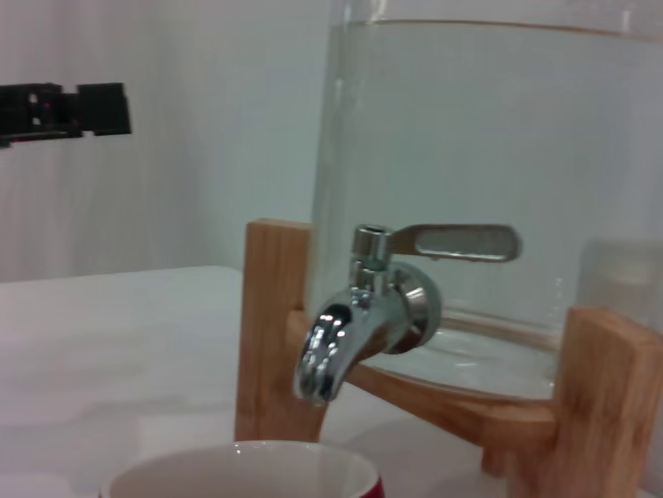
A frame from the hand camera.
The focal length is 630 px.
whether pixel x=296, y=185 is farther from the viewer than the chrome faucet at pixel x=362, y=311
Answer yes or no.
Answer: Yes.
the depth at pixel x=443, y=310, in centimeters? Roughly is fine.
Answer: 24
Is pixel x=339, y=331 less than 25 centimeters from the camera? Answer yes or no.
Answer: Yes.
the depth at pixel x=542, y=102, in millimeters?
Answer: 214
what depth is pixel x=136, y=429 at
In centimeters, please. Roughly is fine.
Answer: 39
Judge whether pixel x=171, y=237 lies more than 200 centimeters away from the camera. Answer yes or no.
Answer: No.
